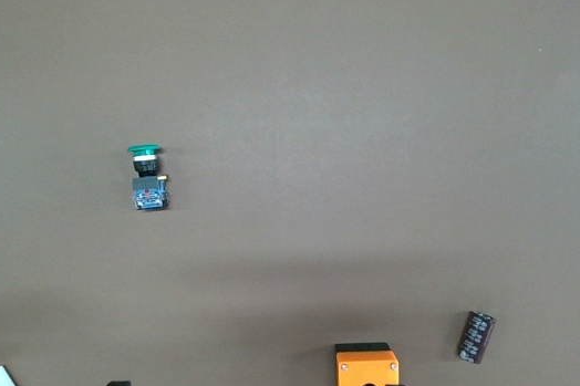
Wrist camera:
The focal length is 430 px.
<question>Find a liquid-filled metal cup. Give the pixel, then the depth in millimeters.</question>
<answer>liquid-filled metal cup not found</answer>
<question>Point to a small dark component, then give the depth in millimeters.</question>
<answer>(476,336), 546 mm</answer>
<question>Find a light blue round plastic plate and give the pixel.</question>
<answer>light blue round plastic plate not visible</answer>
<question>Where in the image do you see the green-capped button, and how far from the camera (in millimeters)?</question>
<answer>(146,177), 525 mm</answer>
